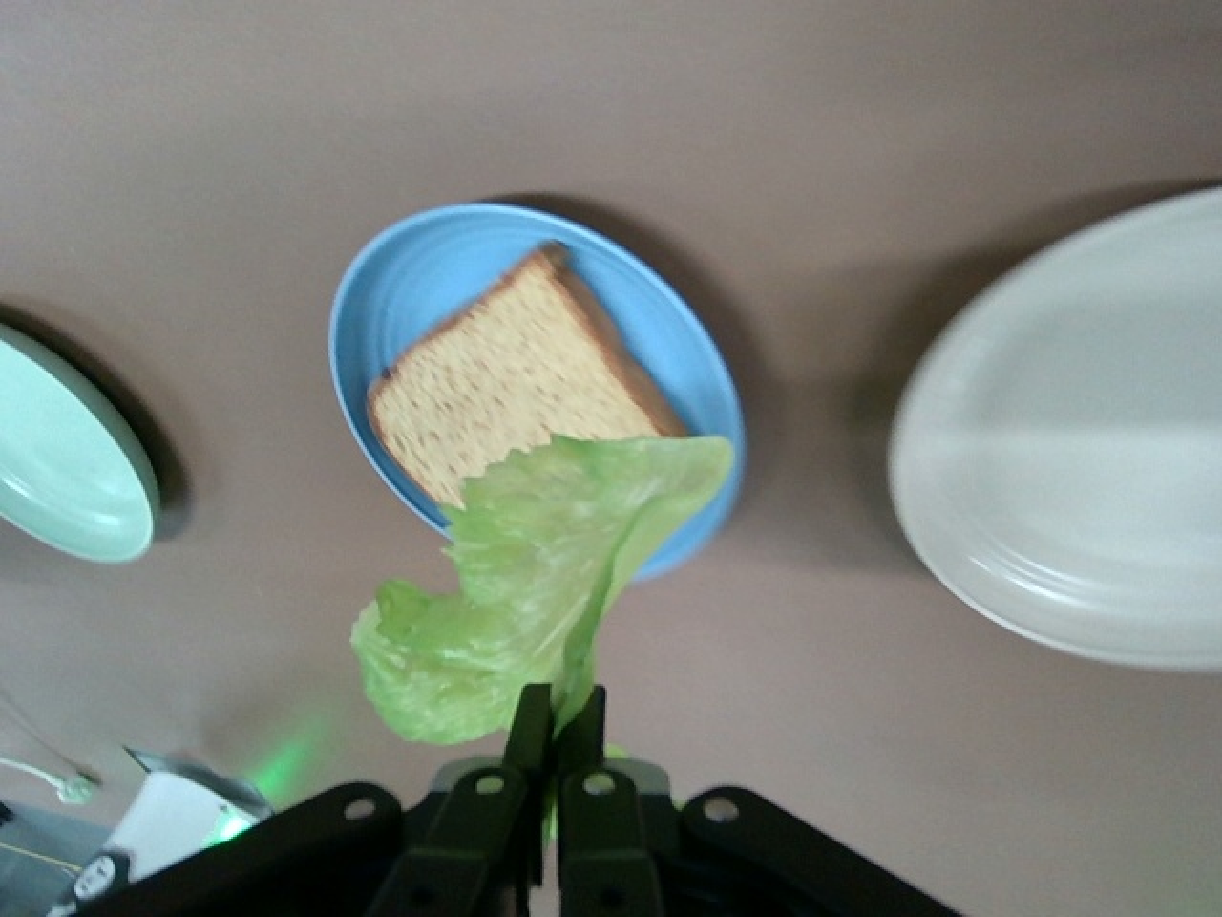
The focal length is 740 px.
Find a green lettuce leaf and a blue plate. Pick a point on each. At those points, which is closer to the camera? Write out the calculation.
Green lettuce leaf: at (558, 526), depth ≈ 18.2 cm
Blue plate: at (443, 256), depth ≈ 32.4 cm
Comparison: 18.2 < 32.4
Closer: green lettuce leaf
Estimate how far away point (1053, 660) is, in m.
0.378
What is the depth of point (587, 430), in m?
0.342
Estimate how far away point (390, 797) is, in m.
0.114
